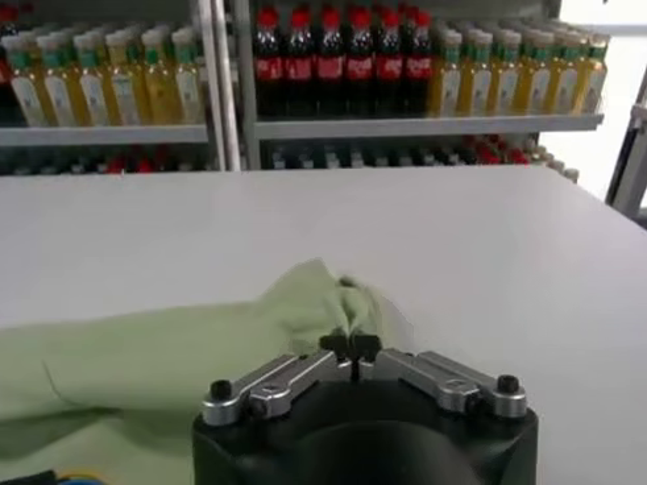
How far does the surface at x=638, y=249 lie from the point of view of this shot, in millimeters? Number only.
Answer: 378
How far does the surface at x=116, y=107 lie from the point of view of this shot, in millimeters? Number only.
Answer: 1045
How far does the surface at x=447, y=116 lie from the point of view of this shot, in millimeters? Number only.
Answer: 1079
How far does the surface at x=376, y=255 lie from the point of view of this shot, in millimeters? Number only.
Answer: 381
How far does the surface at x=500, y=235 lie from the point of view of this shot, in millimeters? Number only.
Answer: 410
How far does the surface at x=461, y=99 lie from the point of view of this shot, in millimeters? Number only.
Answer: 1071
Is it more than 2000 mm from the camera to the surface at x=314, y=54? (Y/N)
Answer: N
